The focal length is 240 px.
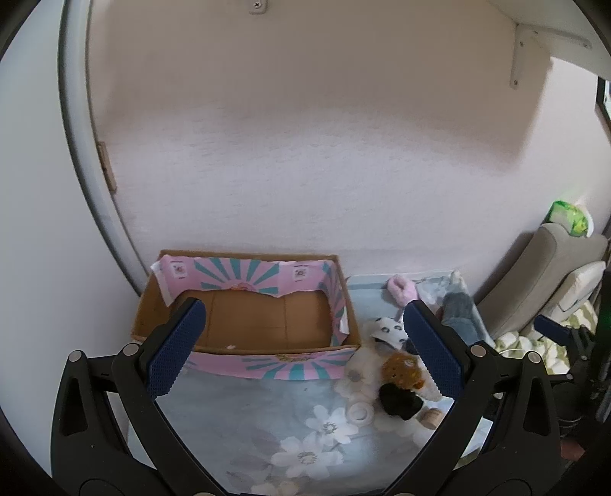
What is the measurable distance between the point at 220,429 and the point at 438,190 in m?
0.510

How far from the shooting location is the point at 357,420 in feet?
0.929

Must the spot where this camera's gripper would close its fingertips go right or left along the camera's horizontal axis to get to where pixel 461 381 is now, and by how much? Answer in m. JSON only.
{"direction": "right", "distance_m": 0.051}

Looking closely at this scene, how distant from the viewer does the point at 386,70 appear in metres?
0.214

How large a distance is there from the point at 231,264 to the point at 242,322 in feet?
0.365

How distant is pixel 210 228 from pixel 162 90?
0.230 meters

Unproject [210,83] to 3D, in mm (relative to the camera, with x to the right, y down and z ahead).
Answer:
(-115, -200, 218)

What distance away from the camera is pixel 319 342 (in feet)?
1.291

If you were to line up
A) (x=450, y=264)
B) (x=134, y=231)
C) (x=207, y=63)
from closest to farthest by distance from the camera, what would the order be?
(x=207, y=63) → (x=134, y=231) → (x=450, y=264)

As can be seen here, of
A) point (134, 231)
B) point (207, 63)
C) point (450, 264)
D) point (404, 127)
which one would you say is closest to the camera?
point (207, 63)

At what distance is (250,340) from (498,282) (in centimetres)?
72.8

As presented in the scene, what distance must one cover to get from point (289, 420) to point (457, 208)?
1.497 feet

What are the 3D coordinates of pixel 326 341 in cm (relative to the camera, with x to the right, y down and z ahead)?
(3.9, 16.9, 39.5)

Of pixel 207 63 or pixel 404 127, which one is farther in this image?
pixel 404 127

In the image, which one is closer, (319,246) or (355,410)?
(355,410)

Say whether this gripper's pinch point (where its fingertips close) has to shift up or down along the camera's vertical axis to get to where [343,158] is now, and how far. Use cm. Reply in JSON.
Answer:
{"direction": "up", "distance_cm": 15.6}

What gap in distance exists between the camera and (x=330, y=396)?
0.315 metres

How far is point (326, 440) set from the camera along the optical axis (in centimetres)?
25.8

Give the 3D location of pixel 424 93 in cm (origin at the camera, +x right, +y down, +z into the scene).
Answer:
(15.9, -20.4, 23.1)

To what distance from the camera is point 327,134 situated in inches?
10.89

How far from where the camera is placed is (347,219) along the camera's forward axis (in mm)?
370

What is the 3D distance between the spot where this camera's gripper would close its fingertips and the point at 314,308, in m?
0.324

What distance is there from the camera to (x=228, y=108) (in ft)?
0.801

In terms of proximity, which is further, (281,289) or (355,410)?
(281,289)

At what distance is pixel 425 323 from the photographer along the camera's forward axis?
0.083 meters

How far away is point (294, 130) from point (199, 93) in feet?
0.440

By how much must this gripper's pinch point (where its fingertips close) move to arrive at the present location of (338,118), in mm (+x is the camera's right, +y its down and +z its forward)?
(42, -197, 131)
